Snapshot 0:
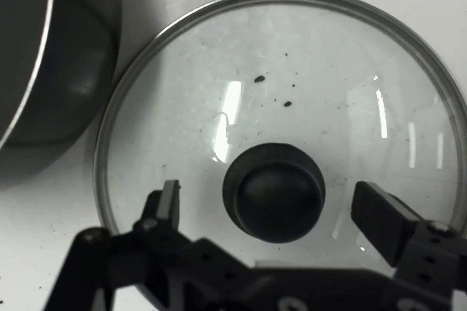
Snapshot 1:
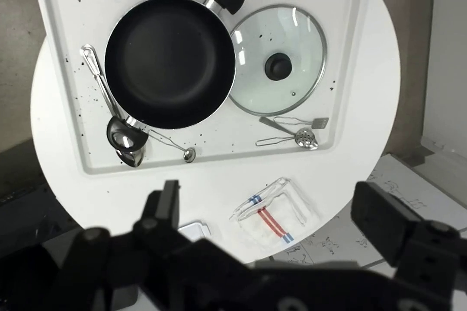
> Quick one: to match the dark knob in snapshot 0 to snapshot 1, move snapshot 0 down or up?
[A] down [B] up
B
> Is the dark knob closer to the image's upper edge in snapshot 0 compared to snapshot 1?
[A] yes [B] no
B
